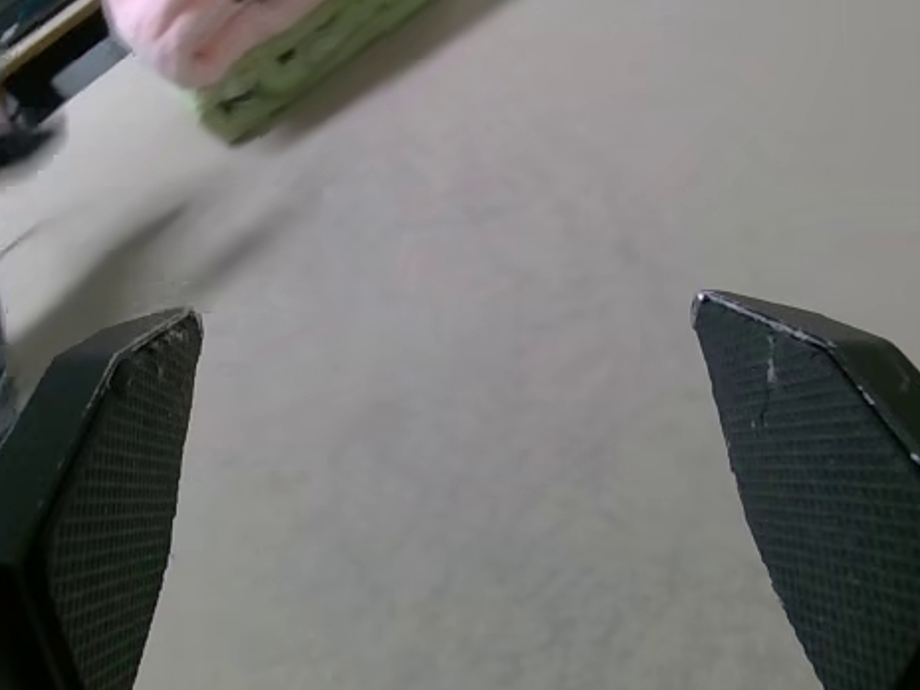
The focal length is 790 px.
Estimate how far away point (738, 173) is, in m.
0.238
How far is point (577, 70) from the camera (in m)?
0.323
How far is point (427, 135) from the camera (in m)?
0.347
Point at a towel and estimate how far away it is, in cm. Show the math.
Position in the image: (278, 72)
Endpoints: (305, 18), (339, 64)
Size in pixels = √((339 − 305)² + (64 − 18)²) = 57 px
Real size ≈ 3.1 cm
Distance from the camera = focal length × real size / size in pixels = 790 × 3.1 / 57 = 43.0 cm
